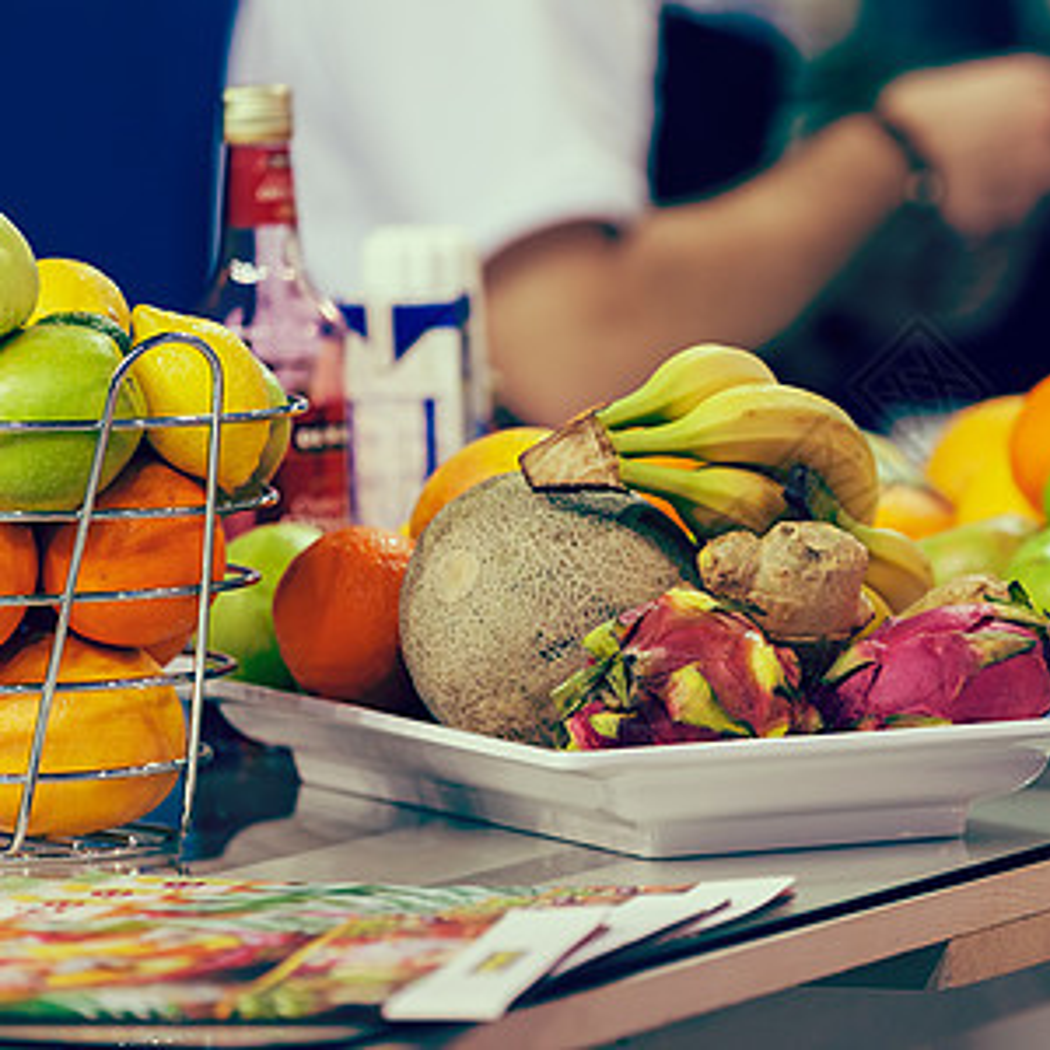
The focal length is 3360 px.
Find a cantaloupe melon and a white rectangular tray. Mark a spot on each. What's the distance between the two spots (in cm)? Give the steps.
Cantaloupe melon: at (526, 596), depth ≈ 144.0 cm
White rectangular tray: at (687, 775), depth ≈ 138.3 cm
Gap across the image ≈ 10.1 cm
Depth gap = 144.0 − 138.3 = 5.7 cm
Total distance = √(gap across the image² + depth gap²) = √(10.1² + 5.7²) = 11.6 cm
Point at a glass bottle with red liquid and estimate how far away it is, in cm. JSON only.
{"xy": [281, 309], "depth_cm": 183.2}
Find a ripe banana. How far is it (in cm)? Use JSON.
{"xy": [768, 439], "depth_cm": 147.6}
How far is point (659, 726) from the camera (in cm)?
138.5
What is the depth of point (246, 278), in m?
1.827
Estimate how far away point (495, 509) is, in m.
1.471
